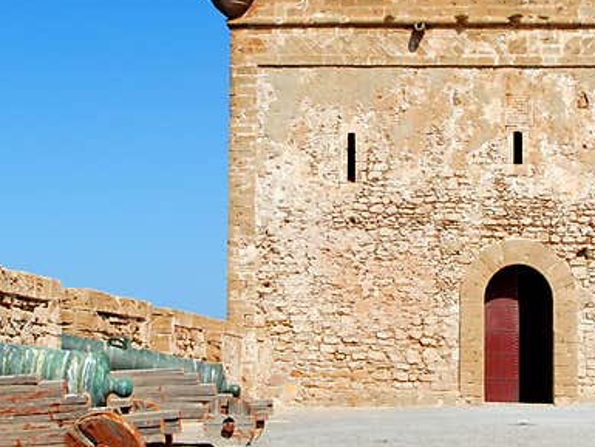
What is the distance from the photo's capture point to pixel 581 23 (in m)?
19.0

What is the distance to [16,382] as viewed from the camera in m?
7.28

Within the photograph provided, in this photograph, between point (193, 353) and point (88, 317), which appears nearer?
point (88, 317)

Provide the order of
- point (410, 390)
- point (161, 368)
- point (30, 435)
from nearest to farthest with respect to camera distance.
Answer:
point (30, 435) < point (161, 368) < point (410, 390)

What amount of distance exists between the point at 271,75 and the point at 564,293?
4893 mm

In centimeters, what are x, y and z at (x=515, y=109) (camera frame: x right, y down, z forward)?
(292, -153, 1897)

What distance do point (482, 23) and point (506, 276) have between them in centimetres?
340

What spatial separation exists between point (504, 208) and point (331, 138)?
2.49 metres

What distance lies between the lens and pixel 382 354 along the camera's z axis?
18.7 m

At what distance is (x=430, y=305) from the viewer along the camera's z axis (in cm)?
1874

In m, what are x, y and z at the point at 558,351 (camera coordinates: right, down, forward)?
(3.46, 1.70, 18.67)

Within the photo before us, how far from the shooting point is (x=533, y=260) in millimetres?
18719

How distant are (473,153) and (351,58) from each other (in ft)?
6.84

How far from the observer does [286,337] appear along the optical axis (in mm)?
18776

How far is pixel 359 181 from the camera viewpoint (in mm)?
18941

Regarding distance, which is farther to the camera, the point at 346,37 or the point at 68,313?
the point at 346,37

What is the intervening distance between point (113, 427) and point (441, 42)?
40.2ft

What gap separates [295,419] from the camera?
15.6 m

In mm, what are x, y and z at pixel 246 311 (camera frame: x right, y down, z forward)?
(-676, 1170, 18829)

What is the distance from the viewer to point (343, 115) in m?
19.0

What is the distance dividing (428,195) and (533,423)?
557 cm

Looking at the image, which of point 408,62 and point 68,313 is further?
point 408,62

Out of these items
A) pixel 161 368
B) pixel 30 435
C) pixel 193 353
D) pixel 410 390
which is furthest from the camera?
pixel 410 390
